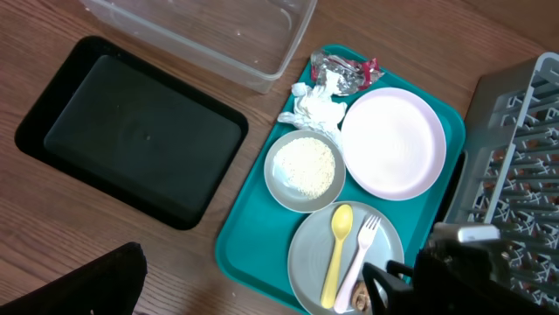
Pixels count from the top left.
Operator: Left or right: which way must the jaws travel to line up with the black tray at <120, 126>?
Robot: left
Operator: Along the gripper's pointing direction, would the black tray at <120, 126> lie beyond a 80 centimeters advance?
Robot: nope
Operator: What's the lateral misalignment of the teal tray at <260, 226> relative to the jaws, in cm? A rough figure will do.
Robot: left by 3 centimeters
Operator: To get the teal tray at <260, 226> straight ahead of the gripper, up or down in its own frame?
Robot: down
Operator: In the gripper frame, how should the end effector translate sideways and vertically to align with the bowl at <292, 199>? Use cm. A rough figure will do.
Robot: right by 2 centimeters, down by 18 centimeters
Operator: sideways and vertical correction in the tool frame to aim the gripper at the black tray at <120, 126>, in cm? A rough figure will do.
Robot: left by 24 centimeters, down by 7 centimeters
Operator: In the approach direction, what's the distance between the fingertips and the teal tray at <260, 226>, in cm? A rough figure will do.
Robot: 28 centimeters
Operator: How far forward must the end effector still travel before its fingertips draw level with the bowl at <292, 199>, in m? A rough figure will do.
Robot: 0.29 meters
